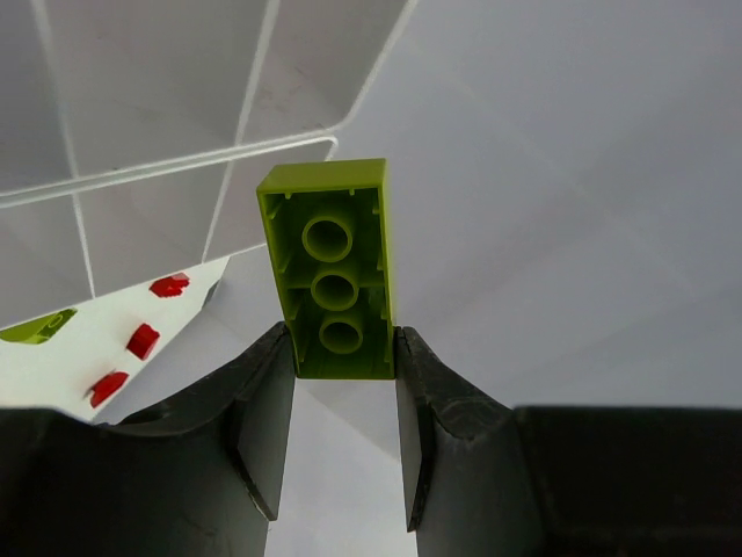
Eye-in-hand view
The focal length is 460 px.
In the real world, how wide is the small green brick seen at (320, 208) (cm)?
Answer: 3.2 cm
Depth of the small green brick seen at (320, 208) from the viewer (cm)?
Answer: 11.9 cm
